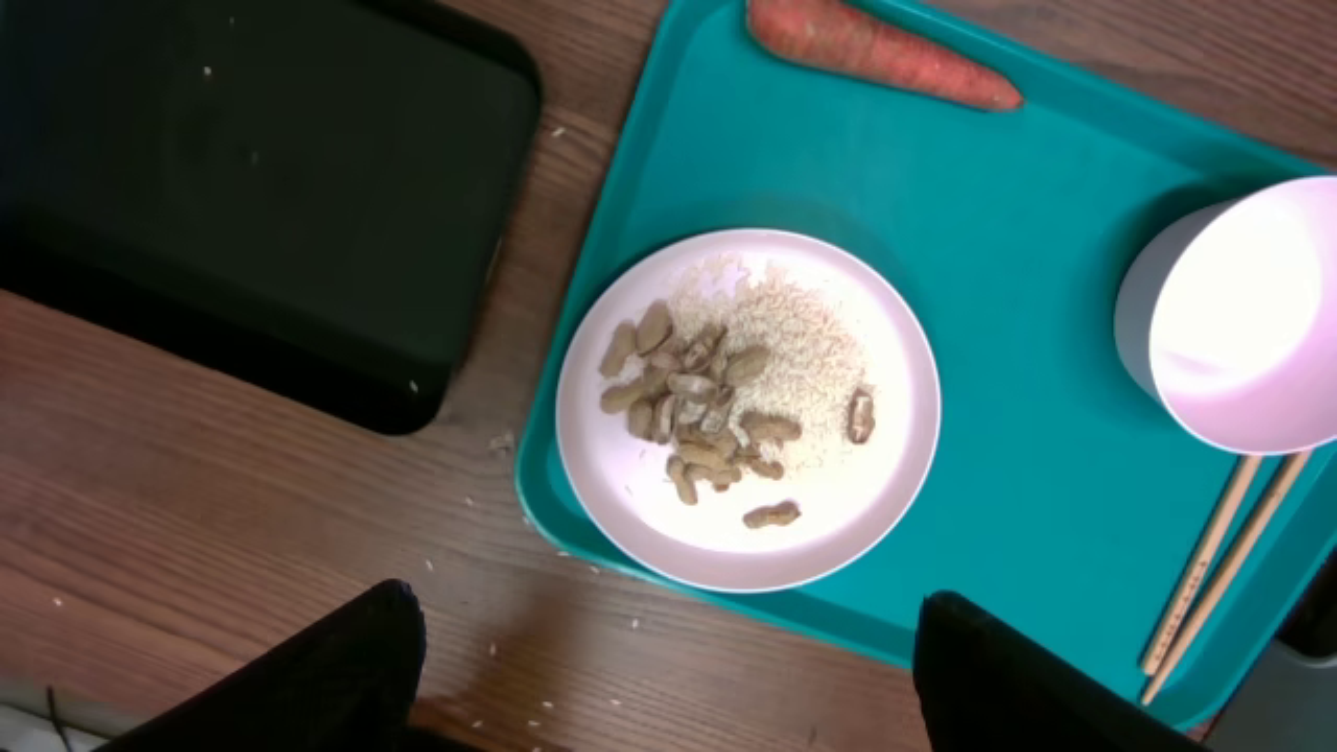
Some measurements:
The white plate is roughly 187 mm across.
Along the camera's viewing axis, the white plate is 364 mm out.
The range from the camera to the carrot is 278 mm.
